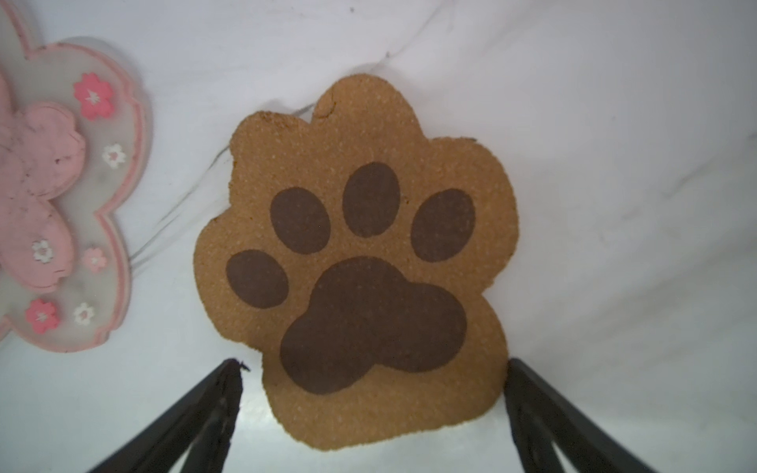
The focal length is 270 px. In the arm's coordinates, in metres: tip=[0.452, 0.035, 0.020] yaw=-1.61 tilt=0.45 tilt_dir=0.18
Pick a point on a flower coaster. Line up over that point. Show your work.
Flower coaster: pixel (62, 196)
Where the gripper would land: (365, 373)
Offset right in the picture ≈ -0.128 m
Offset up in the picture ≈ 0.061 m
Picture right, in the arm's axes = (cos(yaw), sin(yaw)) = (cos(-1.61), sin(-1.61)) = (-0.039, -0.999)
Picture up, in the arm's axes = (-sin(yaw), cos(yaw)) = (0.999, -0.039)
Move = offset right * picture right + offset up * picture up = -0.128 * (-0.039, -0.999) + 0.061 * (0.999, -0.039) = (0.066, 0.125) m
Goal = tip + move = (0.452, 0.035) + (0.066, 0.125) = (0.518, 0.160) m
Distance to move = sqrt(0.066^2 + 0.125^2) = 0.141 m
Already lined up (within 0.02 m)? 0.141 >= 0.02, so no
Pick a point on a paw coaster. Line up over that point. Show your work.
Paw coaster: pixel (359, 263)
Where the gripper would land: (365, 373)
Offset right in the picture ≈ -0.001 m
Offset up in the picture ≈ 0.038 m
Picture right, in the arm's axes = (cos(yaw), sin(yaw)) = (cos(-1.61), sin(-1.61)) = (-0.039, -0.999)
Picture up, in the arm's axes = (-sin(yaw), cos(yaw)) = (0.999, -0.039)
Move = offset right * picture right + offset up * picture up = -0.001 * (-0.039, -0.999) + 0.038 * (0.999, -0.039) = (0.038, 0.000) m
Goal = tip + move = (0.452, 0.035) + (0.038, 0.000) = (0.490, 0.035) m
Distance to move = sqrt(0.038^2 + 0.000^2) = 0.038 m
Already lined up (within 0.02 m)? 0.038 >= 0.02, so no
